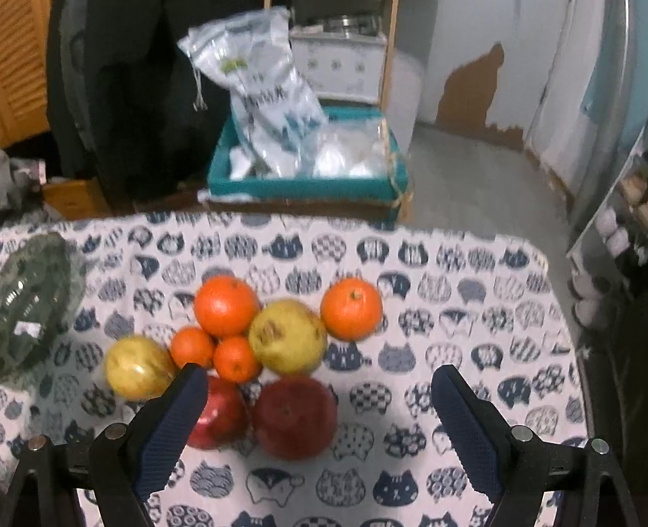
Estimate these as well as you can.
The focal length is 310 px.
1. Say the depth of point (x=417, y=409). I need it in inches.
Approximately 10.5 inches
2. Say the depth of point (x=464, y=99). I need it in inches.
Approximately 52.8 inches
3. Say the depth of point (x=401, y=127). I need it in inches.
Approximately 41.8 inches
